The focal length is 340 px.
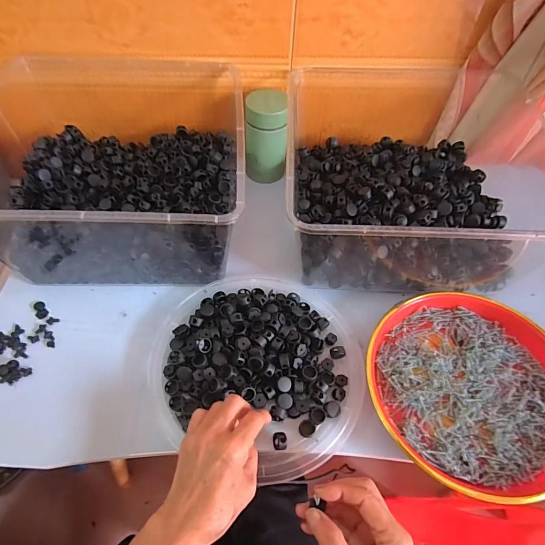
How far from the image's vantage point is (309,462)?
0.327 meters

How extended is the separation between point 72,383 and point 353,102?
540mm

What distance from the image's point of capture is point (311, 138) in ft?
1.922

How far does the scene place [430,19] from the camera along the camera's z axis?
46.8 cm

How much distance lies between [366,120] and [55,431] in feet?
1.955

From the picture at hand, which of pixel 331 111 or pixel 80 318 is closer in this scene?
pixel 80 318

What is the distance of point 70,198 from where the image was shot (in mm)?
454

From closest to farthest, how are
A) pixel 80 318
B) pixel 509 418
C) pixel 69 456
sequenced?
1. pixel 69 456
2. pixel 509 418
3. pixel 80 318

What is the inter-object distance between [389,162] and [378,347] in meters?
0.272

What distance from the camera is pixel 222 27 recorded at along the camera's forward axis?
464 millimetres

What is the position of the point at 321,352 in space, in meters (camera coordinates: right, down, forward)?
(0.057, 0.097, 0.401)

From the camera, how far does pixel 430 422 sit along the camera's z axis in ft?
1.168

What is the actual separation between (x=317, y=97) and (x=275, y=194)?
0.489 ft

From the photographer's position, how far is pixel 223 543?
16.01 inches

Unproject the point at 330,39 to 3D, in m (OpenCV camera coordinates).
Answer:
(0.073, -0.298, 0.481)

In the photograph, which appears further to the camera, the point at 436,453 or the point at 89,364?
the point at 89,364

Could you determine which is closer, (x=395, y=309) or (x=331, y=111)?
(x=395, y=309)

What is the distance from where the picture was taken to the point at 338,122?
22.47 inches

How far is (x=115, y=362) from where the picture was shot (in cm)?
37.7

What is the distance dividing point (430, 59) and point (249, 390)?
495 millimetres

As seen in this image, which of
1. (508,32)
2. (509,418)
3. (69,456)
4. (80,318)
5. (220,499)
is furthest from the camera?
(508,32)

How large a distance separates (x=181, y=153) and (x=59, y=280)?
0.243m

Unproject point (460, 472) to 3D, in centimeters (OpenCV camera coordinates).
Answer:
(18.2, 19.6, 32.3)
